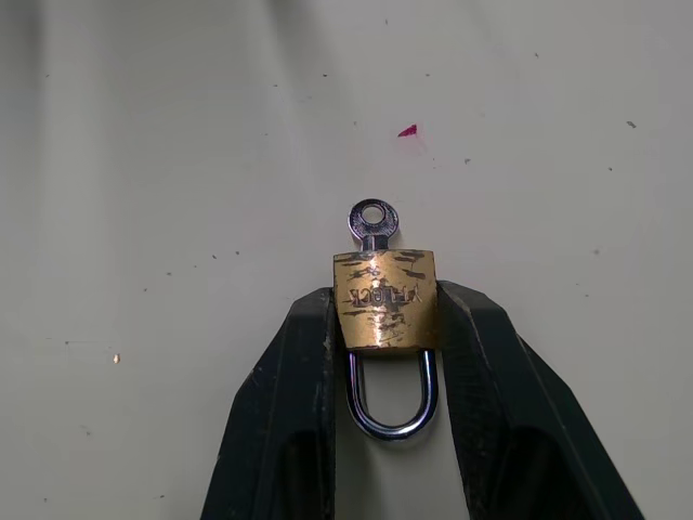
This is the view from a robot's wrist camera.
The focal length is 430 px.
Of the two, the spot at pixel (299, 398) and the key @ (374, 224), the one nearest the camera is the spot at pixel (299, 398).
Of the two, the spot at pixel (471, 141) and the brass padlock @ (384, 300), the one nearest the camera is the brass padlock @ (384, 300).
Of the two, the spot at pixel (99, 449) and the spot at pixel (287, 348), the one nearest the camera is the spot at pixel (287, 348).
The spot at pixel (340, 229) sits 11.3 cm from the camera.
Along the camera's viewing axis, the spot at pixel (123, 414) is 9.5 cm out.
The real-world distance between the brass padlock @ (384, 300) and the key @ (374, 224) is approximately 2.3 cm.
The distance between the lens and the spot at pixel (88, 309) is 10.4 cm.
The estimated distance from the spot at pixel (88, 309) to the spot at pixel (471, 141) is 11.4 cm.
